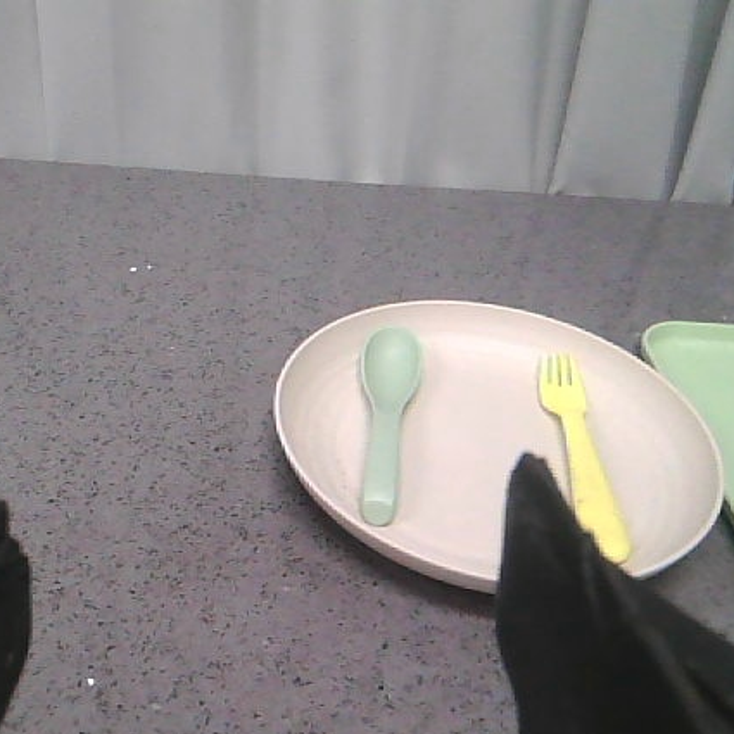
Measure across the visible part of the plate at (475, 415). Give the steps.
True span ~ 21.7 cm
Edges: (275, 394), (721, 505)
Span in the image = sqrt((721 - 275)**2 + (505 - 394)**2) = 460 px
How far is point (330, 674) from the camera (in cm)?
34.3
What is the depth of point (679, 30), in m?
0.665
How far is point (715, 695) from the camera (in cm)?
7.3
